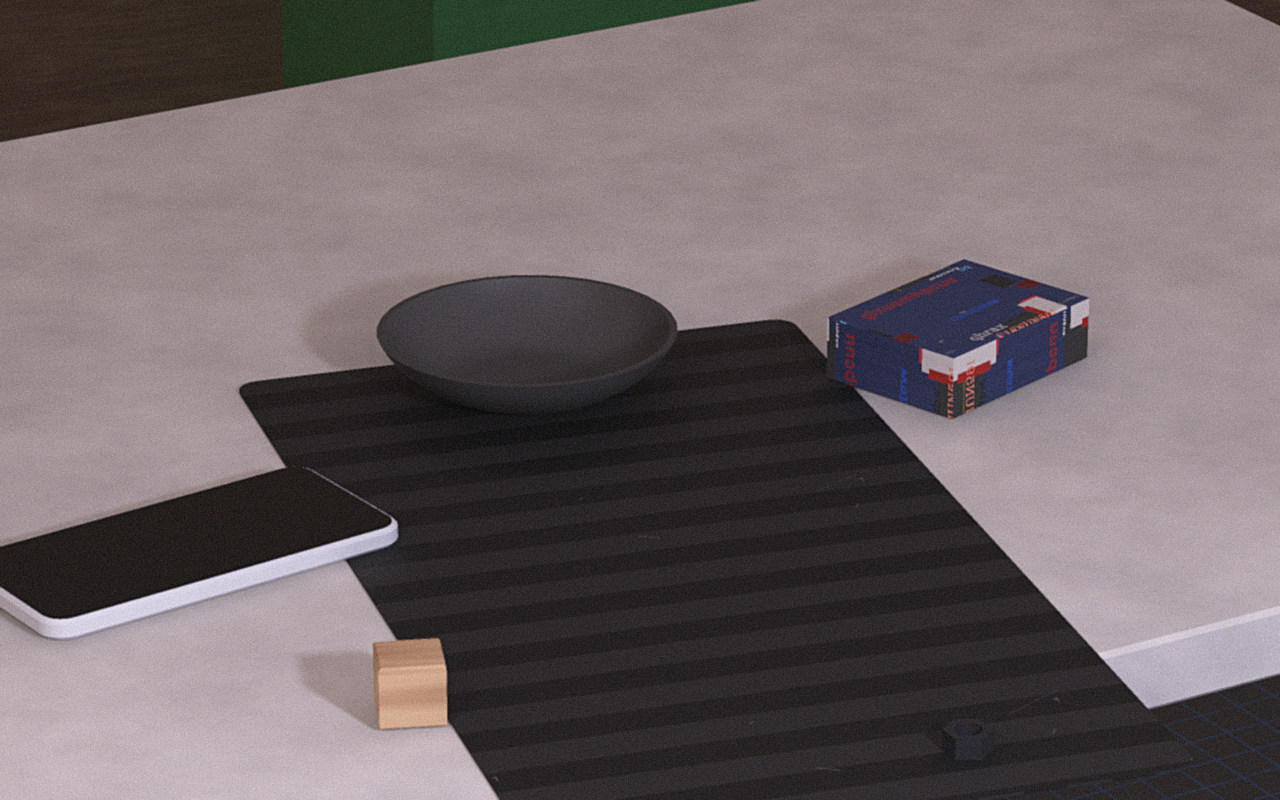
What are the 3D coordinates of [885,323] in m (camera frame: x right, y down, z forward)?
(0.100, -0.031, 2.229)

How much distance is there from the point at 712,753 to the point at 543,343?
380 mm

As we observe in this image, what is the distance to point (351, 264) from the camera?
7.786ft

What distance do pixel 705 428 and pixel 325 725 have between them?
0.303 m

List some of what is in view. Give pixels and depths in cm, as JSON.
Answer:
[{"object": "bowl", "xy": [527, 341], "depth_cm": 227.1}, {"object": "phone", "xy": [185, 551], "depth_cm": 206.9}]

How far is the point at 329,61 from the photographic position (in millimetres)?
4796

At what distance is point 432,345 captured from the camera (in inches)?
88.80

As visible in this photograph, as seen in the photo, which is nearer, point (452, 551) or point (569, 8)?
point (452, 551)

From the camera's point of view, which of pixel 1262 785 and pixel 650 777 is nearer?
pixel 650 777

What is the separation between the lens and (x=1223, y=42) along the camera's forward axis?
8.678 ft

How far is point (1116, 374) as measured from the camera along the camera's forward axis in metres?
2.254

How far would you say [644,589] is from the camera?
2.055 m

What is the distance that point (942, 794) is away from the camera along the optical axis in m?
1.896

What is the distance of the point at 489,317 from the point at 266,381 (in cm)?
9.9

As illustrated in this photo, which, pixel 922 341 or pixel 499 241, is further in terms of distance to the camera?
pixel 499 241

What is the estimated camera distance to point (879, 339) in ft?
7.285

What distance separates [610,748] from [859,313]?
362mm

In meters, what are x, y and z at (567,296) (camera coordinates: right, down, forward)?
(-0.030, -0.043, 2.280)
